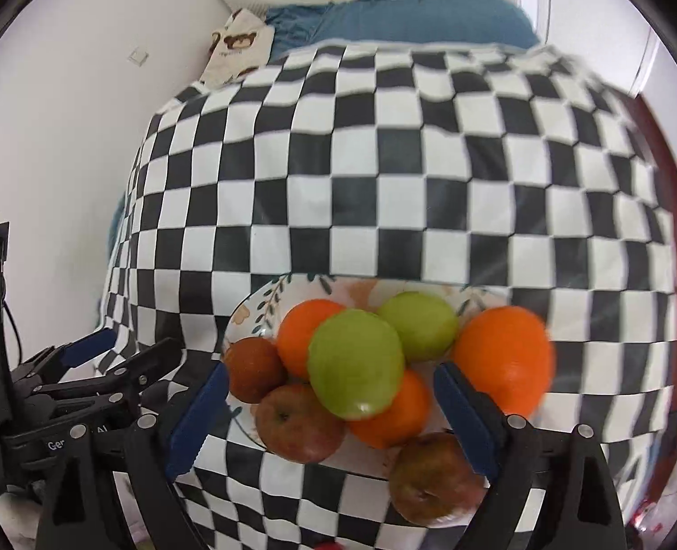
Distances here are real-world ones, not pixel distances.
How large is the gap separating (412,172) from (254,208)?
0.15m

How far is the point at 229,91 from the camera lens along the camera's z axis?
0.839 ft

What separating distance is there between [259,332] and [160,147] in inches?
10.08

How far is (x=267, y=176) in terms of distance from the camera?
0.24m

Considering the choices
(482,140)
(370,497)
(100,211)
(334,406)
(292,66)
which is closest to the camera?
(334,406)

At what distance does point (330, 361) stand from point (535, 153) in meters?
0.24

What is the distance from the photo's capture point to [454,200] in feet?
0.69

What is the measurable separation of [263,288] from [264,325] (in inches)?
1.37

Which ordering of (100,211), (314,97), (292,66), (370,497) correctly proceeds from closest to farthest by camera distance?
(370,497)
(314,97)
(292,66)
(100,211)

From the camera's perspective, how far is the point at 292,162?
0.772ft

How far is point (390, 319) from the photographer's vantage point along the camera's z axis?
0.18 m

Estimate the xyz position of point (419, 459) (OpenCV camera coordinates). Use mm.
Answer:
(49, 107, 130)

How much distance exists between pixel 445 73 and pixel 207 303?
1.130 ft

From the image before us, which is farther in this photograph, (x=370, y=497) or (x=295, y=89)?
(x=295, y=89)

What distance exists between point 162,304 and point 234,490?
21.6cm

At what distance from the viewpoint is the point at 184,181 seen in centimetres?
25.5

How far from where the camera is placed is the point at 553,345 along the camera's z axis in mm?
173

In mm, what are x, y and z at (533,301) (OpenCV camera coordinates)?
(163, 20, 189)

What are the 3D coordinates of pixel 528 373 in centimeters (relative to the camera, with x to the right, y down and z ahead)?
(11.8, 5.9, 13.3)

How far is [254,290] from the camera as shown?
0.831ft

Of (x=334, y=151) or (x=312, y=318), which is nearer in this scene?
(x=312, y=318)

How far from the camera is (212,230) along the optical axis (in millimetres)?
253
